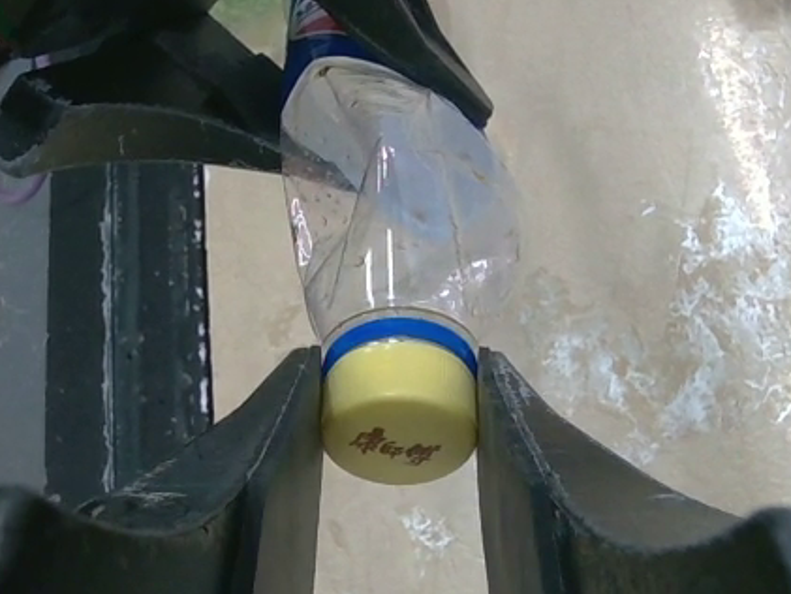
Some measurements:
1. In this picture, how far from the camera is the yellow cap? Answer in millimetres.
127 mm
2. What's the bottle at pixel (401, 192)'s width? Answer in millimetres.
52 mm
3. Can you estimate how far the bottle at pixel (401, 192) is from the yellow cap at pixel (401, 397)? Answer in millimetres.
46 mm
